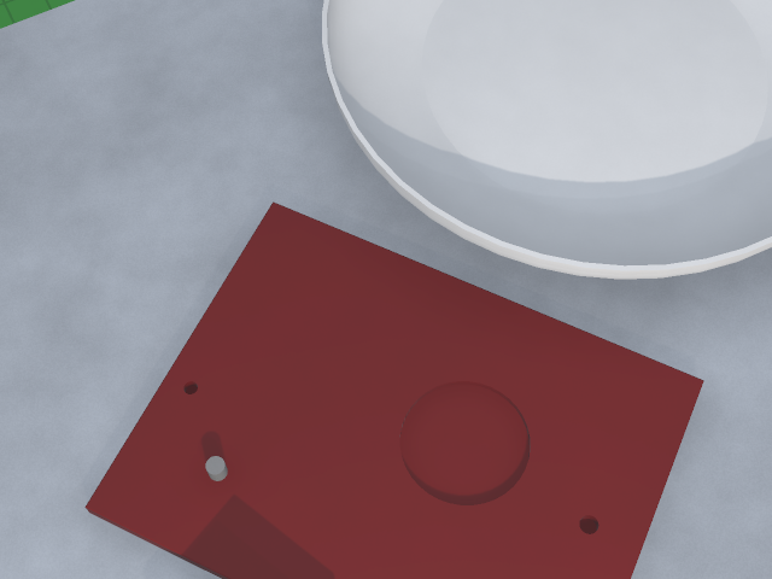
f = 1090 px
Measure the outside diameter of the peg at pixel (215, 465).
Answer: about 8 millimeters
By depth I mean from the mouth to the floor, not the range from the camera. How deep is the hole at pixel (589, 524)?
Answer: about 5 millimeters
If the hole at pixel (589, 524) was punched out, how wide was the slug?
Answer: about 8 millimeters
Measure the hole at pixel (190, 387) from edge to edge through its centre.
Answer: about 6 millimeters
